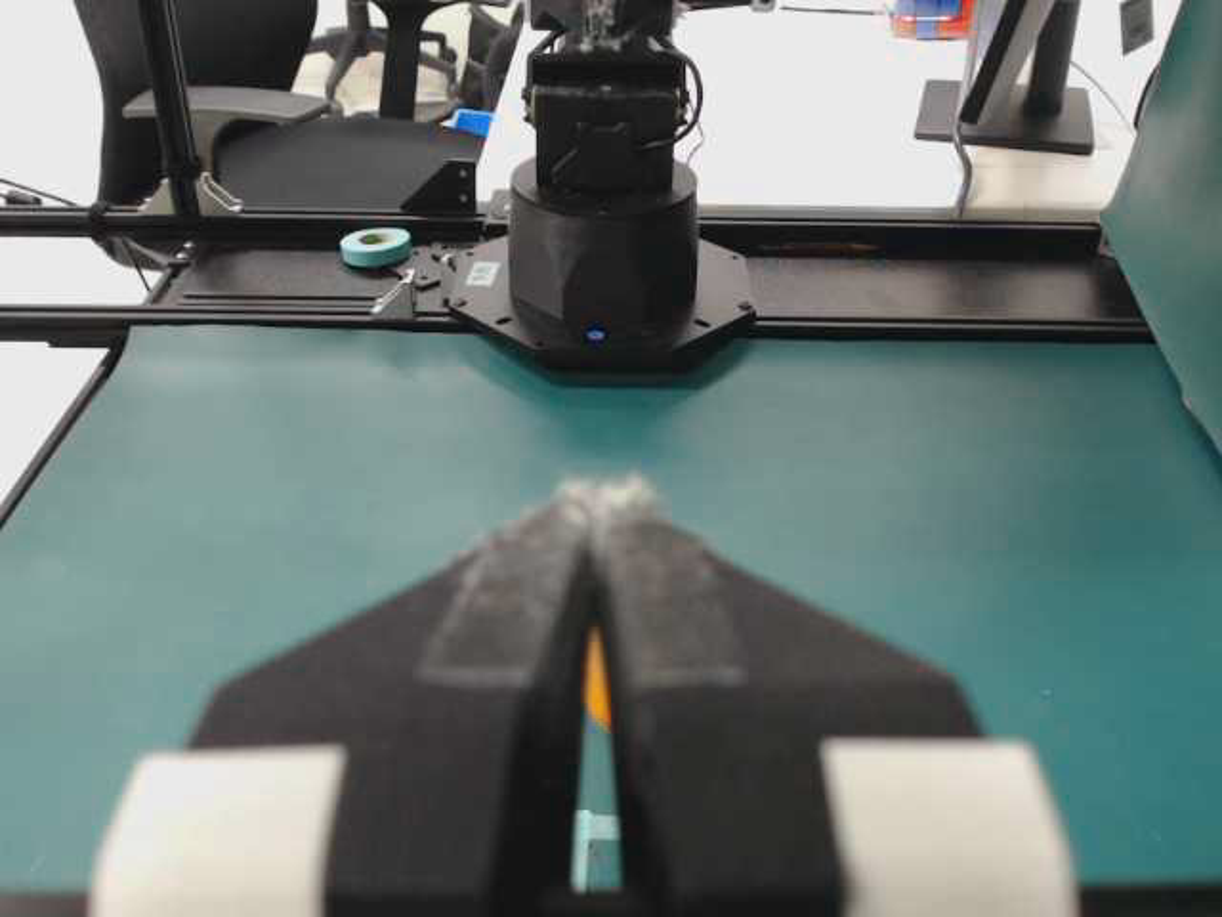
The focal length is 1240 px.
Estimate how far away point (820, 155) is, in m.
1.11
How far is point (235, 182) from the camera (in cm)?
140.3
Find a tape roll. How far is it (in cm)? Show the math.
Position in the image: (375, 245)
Edge pixels: (338, 249), (411, 249)
Size in the image = 411 - 338 = 73 px
Real size ≈ 5.1 cm
Depth = focal length × real size / size in the image = 1240 × 5.1 / 73 = 86.6 cm
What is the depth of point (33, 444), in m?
0.68
